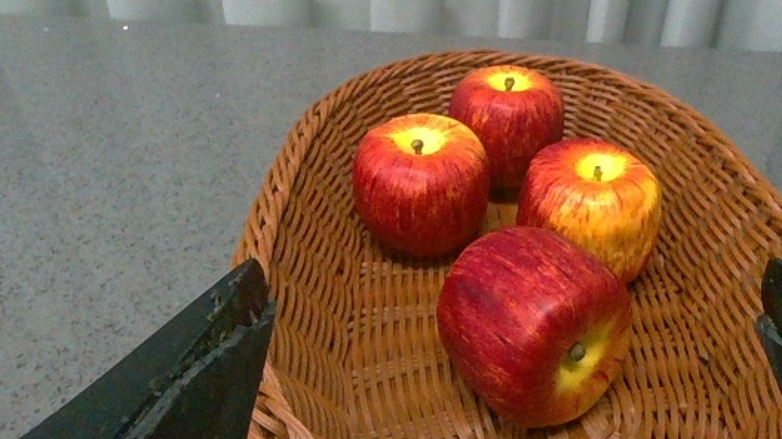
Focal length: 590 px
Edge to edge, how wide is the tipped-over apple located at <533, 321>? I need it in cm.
8
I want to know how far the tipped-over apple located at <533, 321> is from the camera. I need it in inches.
8
